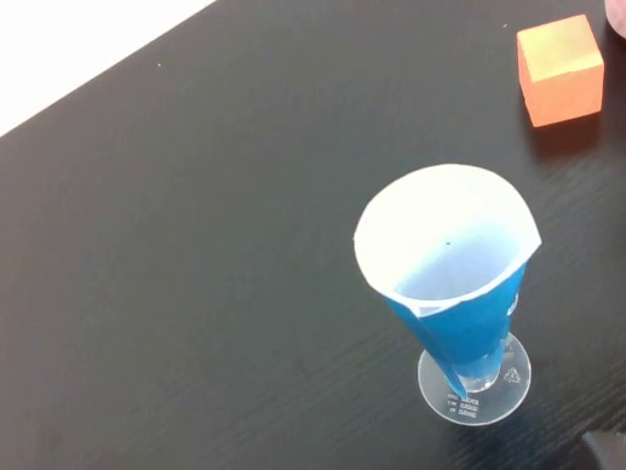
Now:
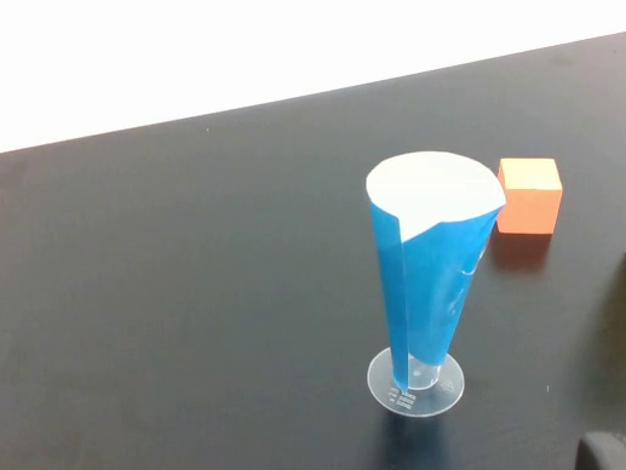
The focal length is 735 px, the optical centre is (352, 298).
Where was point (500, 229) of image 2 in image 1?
[534, 124]
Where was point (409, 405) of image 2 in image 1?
[474, 412]
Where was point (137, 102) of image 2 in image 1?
[74, 55]
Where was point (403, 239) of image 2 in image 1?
[421, 316]
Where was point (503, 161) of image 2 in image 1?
[521, 37]
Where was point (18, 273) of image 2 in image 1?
[18, 332]
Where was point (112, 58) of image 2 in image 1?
[25, 19]
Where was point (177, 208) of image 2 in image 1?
[158, 195]
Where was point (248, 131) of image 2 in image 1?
[209, 53]
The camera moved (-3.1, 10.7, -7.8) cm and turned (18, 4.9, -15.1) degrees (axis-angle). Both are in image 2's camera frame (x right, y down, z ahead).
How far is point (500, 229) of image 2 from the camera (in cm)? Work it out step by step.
Match in image 1: (534, 124)
Lens distortion: small
With the camera's turn undone = (534, 124) rotated by (-18, -4.9, 15.1) degrees = (474, 400)
Parallax in y = 400 - 229 = 171 px
Pixels from centre = 400 - 298 = 102 px
Depth = (focal length * move down - pixels from centre * move ahead) / parallax = (735 * 10.7 - 102 * (-7.8)) / 171 = (7864.5 - (-795.6)) / 171 = 8660.1 / 171 = 50.6 cm
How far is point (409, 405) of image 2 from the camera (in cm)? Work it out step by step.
Match in image 1: (474, 412)
Lens distortion: small
With the camera's turn undone = (474, 412) rotated by (-18, -4.9, 15.1) degrees = (351, 688)
Parallax in y = 688 - 405 = 283 px
Pixels from centre = 688 - 298 = 390 px
Depth = (focal length * move down - pixels from centre * move ahead) / parallax = (735 * 10.7 - 390 * (-7.8)) / 283 = (7864.5 - (-3042)) / 283 = 10906.5 / 283 = 38.5 cm
